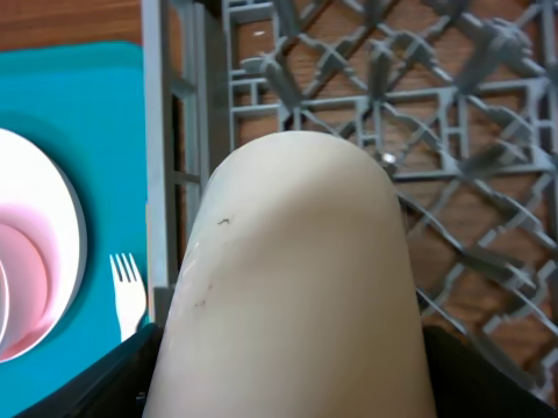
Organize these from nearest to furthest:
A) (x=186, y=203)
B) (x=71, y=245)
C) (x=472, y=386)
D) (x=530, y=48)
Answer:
(x=472, y=386)
(x=186, y=203)
(x=530, y=48)
(x=71, y=245)

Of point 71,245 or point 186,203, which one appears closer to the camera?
point 186,203

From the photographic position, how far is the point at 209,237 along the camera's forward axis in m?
0.092

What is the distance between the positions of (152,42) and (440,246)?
19.9cm

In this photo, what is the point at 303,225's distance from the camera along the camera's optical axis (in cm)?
8.5

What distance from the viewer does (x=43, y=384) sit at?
31.3cm

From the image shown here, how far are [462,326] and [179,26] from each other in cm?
24.2

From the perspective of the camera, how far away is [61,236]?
289mm

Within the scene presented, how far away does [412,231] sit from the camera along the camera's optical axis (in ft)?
0.785

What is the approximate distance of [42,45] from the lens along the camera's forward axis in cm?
31.7

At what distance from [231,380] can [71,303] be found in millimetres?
289

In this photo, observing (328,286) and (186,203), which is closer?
(328,286)

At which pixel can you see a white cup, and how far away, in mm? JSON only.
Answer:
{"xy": [294, 279], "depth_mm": 77}

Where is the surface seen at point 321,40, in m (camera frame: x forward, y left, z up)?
(0.254, -0.029, 0.115)

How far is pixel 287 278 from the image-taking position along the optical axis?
77 mm

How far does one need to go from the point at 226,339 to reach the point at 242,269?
0.015 meters

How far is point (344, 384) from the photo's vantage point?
0.066 meters

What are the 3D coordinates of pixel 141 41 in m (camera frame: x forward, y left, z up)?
(0.293, 0.106, 0.130)
